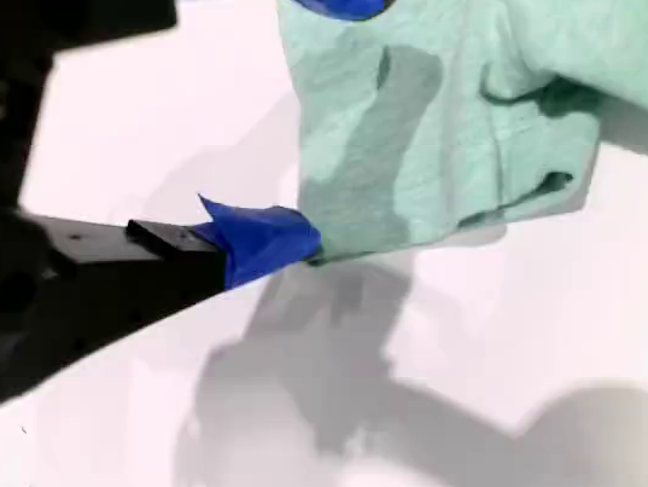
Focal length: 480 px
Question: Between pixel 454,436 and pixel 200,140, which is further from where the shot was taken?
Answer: pixel 200,140

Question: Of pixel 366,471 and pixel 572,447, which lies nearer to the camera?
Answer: pixel 572,447

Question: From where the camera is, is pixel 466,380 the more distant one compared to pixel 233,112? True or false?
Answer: False

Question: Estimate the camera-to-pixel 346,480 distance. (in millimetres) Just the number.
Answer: 96

